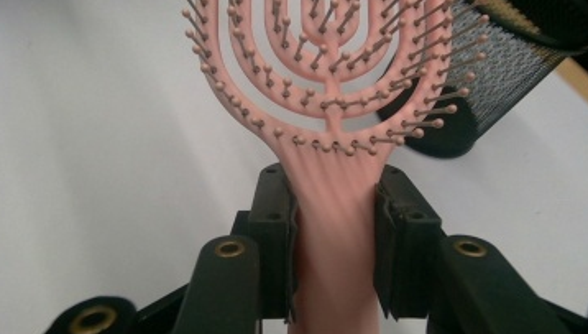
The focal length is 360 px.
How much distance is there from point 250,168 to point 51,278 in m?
0.103

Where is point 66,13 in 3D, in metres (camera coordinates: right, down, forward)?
(-0.147, -0.099, 0.231)

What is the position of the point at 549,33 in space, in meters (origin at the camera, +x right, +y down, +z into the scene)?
(0.142, -0.074, 0.195)

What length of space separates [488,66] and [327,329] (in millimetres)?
164

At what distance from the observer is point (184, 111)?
0.212 meters

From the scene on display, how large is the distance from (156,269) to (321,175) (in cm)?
11.4

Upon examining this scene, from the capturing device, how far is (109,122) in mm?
196

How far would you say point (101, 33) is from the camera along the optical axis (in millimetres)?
229

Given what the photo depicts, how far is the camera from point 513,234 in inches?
8.71

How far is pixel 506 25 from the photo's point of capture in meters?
0.163

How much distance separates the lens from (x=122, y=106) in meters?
0.204

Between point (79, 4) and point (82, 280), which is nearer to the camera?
point (82, 280)

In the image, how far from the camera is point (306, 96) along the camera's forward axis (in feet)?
0.261

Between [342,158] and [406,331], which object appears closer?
[342,158]

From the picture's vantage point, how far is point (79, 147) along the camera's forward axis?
18.4 cm

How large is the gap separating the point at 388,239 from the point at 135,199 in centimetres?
14.0

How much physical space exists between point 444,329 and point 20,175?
19.0 cm

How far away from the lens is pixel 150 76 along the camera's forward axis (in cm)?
22.0

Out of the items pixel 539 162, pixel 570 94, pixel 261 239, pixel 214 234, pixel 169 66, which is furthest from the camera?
pixel 570 94

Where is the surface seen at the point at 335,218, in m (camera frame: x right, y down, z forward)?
(0.010, 0.012, 0.082)

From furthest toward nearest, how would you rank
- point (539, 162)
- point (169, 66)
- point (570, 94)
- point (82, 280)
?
1. point (570, 94)
2. point (539, 162)
3. point (169, 66)
4. point (82, 280)

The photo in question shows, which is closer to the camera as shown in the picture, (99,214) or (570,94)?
(99,214)

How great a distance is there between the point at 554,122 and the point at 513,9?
140mm
